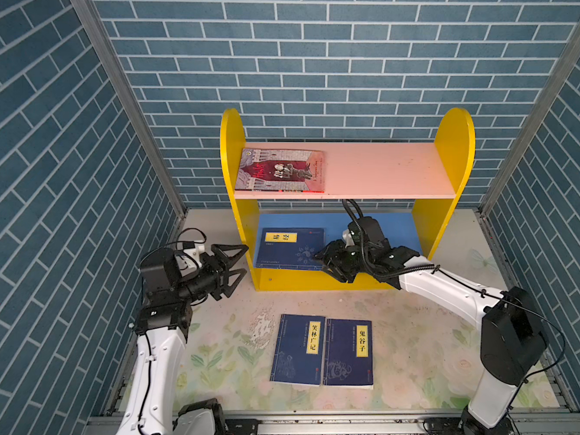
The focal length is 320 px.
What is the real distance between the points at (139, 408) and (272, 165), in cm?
52.7
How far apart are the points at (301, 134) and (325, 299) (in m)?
0.537
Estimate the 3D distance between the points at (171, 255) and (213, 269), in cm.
8.8
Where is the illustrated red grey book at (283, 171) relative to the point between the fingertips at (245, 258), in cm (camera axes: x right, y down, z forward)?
9.3, -20.4, -1.8
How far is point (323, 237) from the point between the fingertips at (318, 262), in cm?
10.6
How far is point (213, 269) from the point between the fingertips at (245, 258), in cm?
11.2
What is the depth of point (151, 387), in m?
0.451
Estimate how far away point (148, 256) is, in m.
0.599
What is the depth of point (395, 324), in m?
0.941
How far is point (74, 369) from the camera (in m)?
0.734
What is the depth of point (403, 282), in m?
0.625
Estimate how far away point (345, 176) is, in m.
0.745
